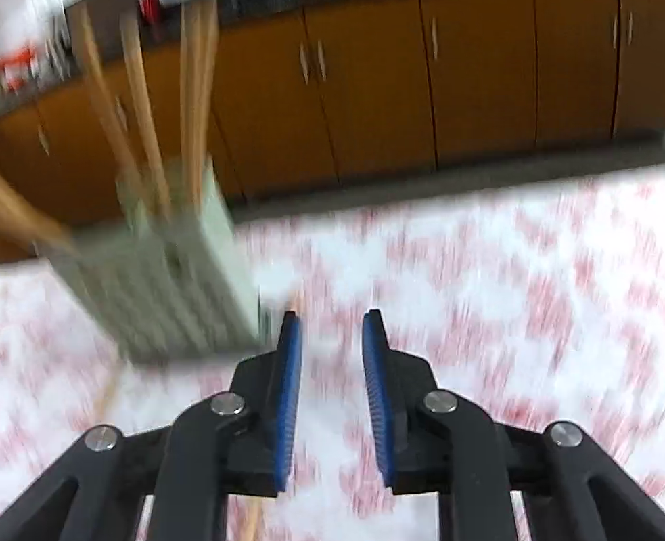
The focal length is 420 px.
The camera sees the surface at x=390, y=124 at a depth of 140.1 centimeters.
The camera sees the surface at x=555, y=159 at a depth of 147.9 centimeters.
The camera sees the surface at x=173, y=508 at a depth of 5.3 centimeters.
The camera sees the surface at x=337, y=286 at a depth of 36.5 centimeters.
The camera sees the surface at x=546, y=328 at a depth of 28.8 centimeters.
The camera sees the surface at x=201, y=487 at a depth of 5.8 centimeters.
